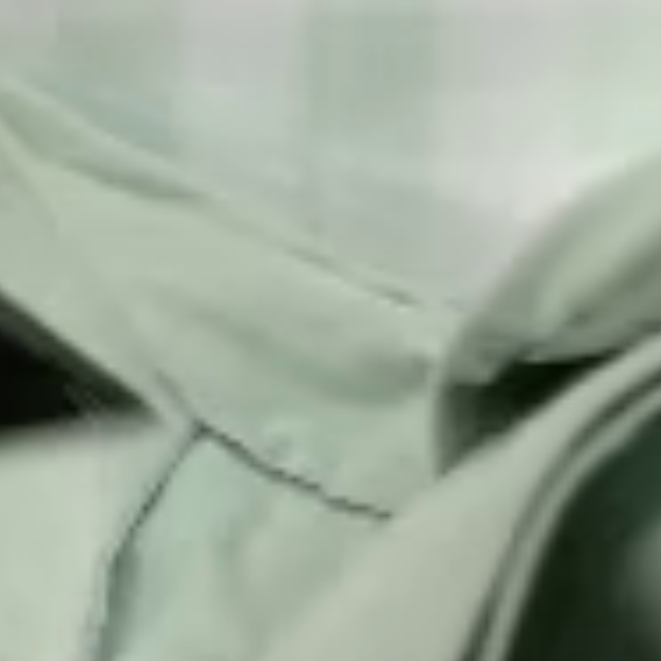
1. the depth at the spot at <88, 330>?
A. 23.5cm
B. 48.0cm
B.
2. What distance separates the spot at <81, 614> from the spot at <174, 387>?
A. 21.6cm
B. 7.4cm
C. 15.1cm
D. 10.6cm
B.
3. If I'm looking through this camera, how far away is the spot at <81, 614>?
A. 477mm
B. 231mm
A.
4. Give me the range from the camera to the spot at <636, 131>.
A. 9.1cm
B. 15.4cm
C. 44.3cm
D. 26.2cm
C.
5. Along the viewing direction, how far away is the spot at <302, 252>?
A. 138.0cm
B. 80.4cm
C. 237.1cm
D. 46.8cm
D.
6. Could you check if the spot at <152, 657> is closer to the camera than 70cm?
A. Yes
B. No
A.
